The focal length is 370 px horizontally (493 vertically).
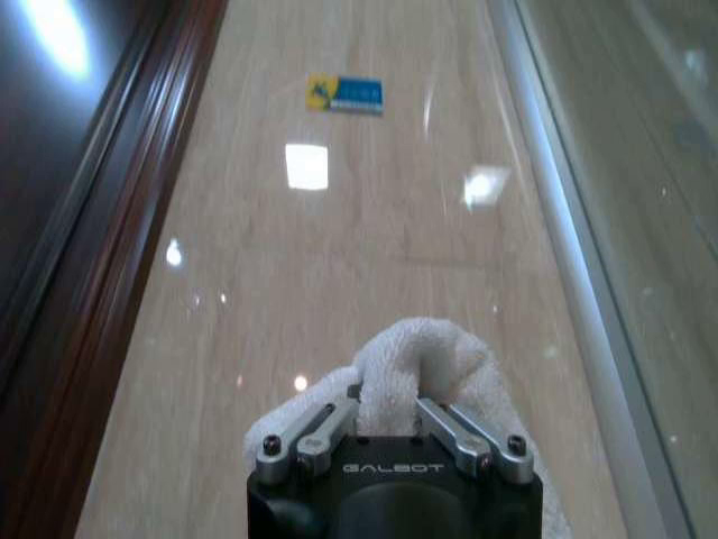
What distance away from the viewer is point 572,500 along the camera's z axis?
0.36 metres
